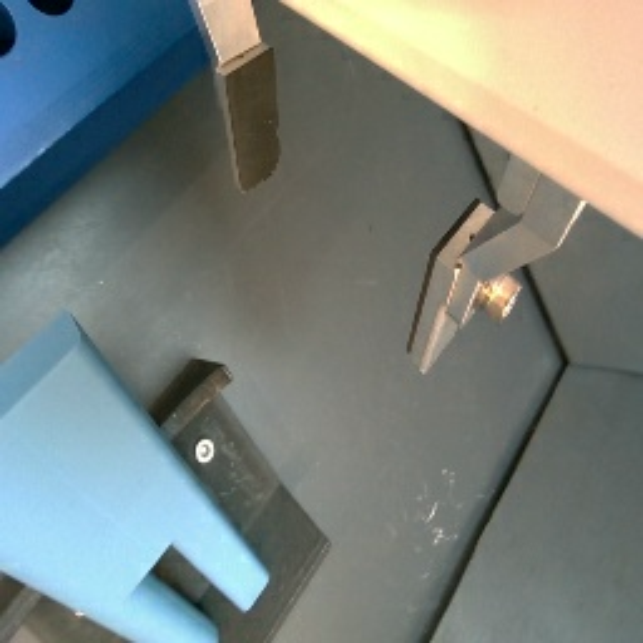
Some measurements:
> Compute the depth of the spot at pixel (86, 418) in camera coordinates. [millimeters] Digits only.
114
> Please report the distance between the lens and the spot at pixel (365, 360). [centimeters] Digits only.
27.4
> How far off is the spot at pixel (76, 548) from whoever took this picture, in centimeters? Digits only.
12.5
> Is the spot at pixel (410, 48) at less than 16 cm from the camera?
Yes
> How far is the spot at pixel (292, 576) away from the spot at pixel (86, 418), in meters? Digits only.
0.138
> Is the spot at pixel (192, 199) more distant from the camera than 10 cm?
Yes
